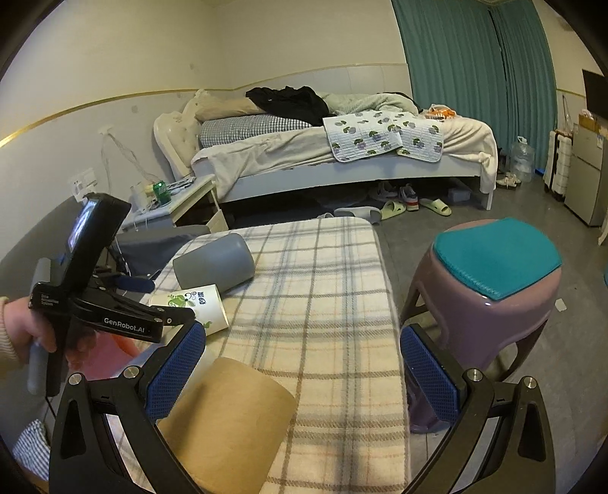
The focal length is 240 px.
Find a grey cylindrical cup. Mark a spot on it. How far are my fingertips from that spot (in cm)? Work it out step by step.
Where the fingertips would meet: pixel (305, 320), depth ≈ 12.9 cm
Grey cylindrical cup: pixel (222, 263), depth ≈ 28.5 cm
Ahead = object depth - fingertip depth = 28.5 - 12.9 = 15.6 cm
Right of the fingertips ≈ -10.3 cm
Down from the fingertips ≈ -2.7 cm
Distance = √(ahead² + right² + down²) = √(15.6² + (-10.3)² + (-2.7)²) = 18.9 cm
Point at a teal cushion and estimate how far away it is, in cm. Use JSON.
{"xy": [499, 258], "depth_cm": 30.4}
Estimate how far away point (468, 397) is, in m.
0.054
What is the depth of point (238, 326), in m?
0.259
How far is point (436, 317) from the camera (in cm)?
34.7
